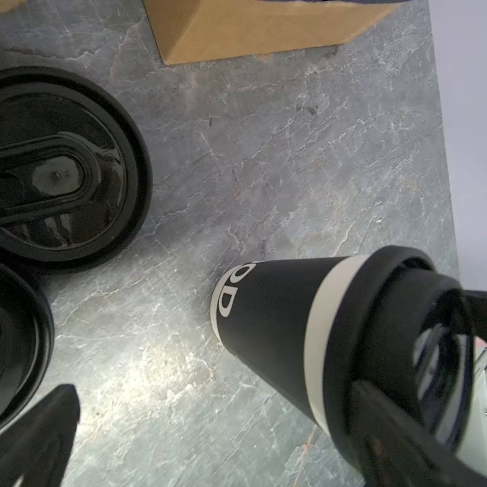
Would lifting the lid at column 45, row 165 straight up in the picture leave it on the right side of the image? -> no
In the camera's view, which direction should the gripper travel to reach the lid, right or left? -> left
